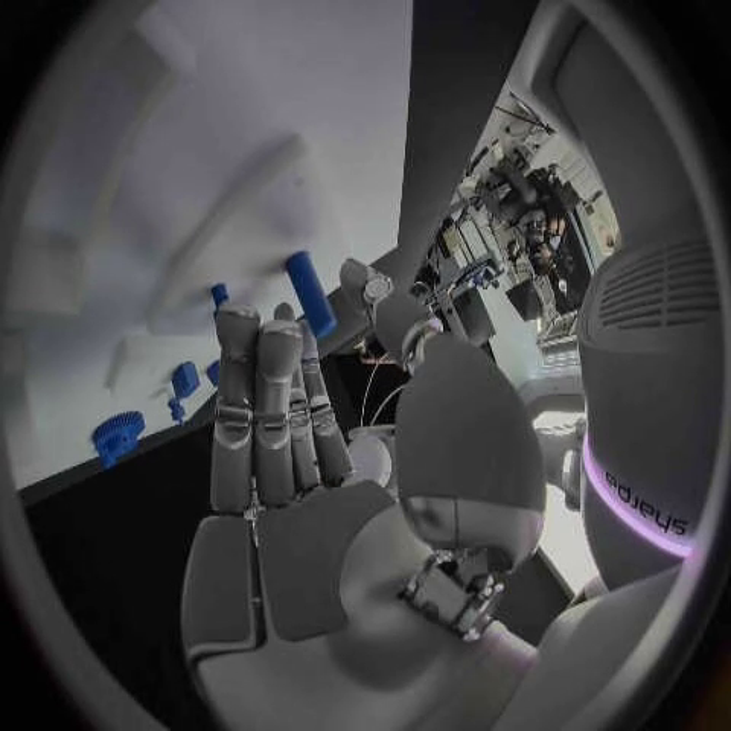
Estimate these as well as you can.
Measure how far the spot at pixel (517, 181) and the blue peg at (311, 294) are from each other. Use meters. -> A straight line from the spot at pixel (517, 181) to the blue peg at (311, 294) would be 2.449 m long.
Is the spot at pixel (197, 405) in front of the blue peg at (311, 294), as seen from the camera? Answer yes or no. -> No.
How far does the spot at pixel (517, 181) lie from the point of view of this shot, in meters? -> The spot at pixel (517, 181) appears at a camera distance of 1.341 m.
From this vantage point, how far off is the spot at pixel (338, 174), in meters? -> As far as I can tell, the spot at pixel (338, 174) is 0.084 m from the camera.
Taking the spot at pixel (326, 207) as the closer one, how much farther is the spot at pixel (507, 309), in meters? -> The depth of the spot at pixel (507, 309) exceeds that of the spot at pixel (326, 207) by 2.785 m.
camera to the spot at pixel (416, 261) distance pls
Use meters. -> The z-distance from the camera to the spot at pixel (416, 261) is 0.315 m.
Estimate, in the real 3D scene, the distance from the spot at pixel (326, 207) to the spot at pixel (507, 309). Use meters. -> The estimated distance from the spot at pixel (507, 309) to the spot at pixel (326, 207) is 3.821 m.
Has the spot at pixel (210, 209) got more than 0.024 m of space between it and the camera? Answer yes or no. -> Yes.
